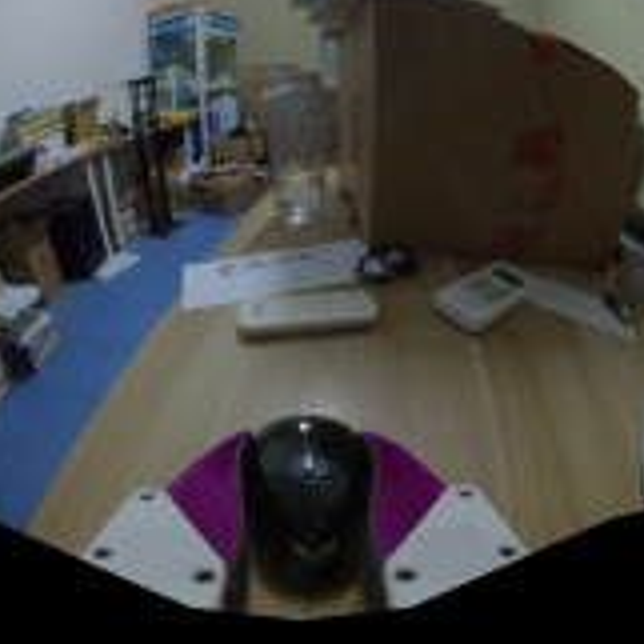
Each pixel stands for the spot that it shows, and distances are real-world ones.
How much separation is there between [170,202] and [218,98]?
1.152m

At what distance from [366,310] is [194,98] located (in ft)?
10.258

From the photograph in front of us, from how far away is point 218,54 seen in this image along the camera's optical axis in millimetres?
2560

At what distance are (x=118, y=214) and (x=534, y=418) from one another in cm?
241.4

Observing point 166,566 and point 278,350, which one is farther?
point 278,350

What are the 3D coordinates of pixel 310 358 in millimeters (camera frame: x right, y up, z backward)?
(-9, -28, -272)

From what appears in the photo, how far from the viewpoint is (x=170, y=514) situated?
0.084 m

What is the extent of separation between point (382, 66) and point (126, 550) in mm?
392

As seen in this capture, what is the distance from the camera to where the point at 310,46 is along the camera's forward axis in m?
2.769

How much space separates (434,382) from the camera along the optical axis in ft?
0.823

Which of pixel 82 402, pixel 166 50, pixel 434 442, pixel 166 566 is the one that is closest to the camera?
pixel 166 566

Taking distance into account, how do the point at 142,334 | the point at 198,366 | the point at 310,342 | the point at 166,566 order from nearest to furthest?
the point at 166,566 → the point at 198,366 → the point at 310,342 → the point at 142,334

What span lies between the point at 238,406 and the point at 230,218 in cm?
239.7

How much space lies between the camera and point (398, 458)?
128 mm

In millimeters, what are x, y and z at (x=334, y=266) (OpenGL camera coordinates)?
(14, 62, -388)

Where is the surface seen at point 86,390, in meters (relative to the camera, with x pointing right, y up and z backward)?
(-0.896, -0.275, -1.101)

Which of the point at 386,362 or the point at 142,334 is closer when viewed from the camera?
the point at 386,362

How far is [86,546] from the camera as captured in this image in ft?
0.434

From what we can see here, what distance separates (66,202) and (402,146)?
209.3cm

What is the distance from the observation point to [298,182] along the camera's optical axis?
17.73 inches

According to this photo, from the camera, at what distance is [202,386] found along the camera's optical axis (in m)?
0.244

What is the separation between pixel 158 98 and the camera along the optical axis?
2.421 m
